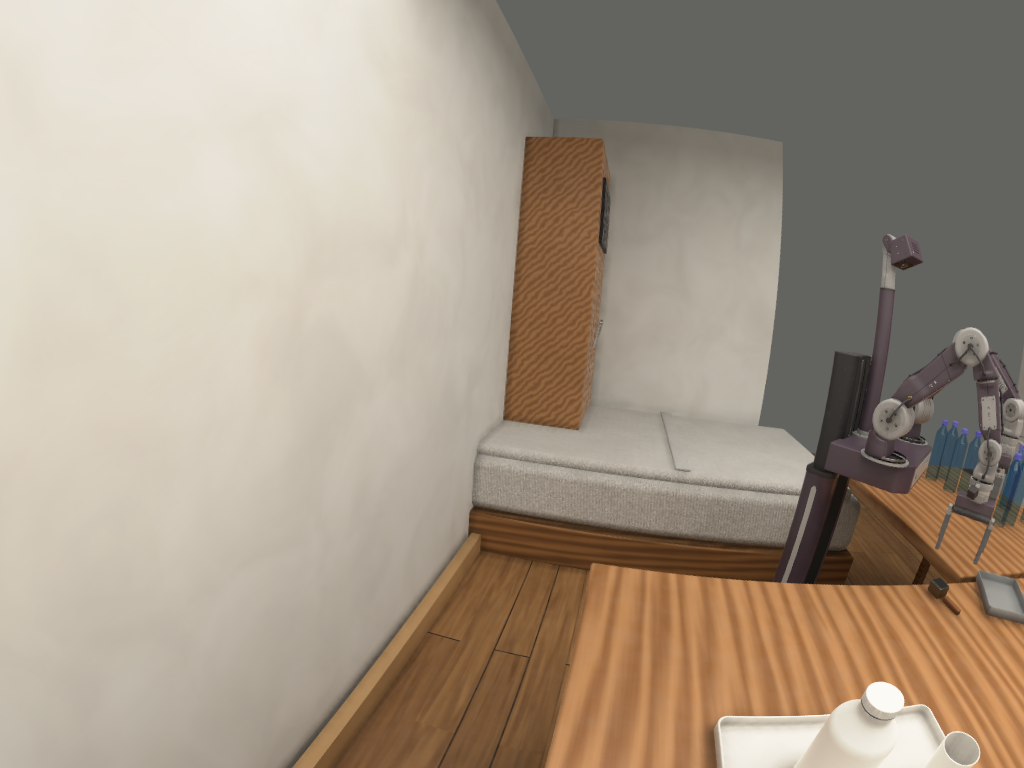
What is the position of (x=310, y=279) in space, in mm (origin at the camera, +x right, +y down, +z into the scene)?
(-432, -224, 922)

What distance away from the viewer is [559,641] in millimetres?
1666

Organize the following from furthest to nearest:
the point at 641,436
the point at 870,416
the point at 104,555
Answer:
the point at 641,436
the point at 870,416
the point at 104,555

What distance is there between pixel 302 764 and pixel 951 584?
5.967ft

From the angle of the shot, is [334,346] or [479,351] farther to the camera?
[479,351]

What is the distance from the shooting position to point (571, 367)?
8.564 ft

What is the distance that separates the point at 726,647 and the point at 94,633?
1.072 m

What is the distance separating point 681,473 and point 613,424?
803 millimetres

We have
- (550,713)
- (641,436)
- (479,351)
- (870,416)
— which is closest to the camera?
(870,416)

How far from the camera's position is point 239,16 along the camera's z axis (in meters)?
0.532

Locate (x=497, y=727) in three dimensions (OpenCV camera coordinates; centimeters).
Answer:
(-4.6, 109.6, 121.3)

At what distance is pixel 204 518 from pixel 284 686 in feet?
1.800

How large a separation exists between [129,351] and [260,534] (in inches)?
18.97

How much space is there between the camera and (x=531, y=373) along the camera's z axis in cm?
267.3

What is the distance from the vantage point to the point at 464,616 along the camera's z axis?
5.858ft

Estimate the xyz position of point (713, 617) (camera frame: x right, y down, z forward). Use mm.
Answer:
(410, 475, 810)

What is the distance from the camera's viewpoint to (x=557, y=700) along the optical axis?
1.347 metres

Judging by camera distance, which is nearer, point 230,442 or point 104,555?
point 104,555

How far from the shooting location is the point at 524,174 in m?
2.487

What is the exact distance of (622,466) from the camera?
214.4 cm

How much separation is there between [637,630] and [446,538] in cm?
135.0

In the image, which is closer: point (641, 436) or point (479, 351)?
point (479, 351)

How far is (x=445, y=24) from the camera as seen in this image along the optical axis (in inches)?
49.40
